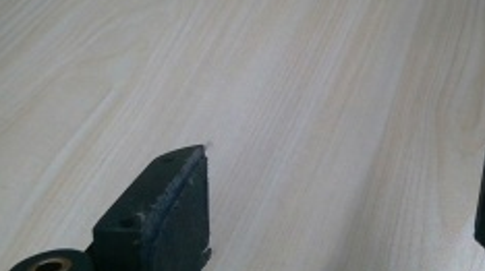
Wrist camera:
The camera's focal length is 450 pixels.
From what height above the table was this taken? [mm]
~160mm

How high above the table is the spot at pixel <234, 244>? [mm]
~0mm

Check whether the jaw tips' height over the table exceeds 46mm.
yes

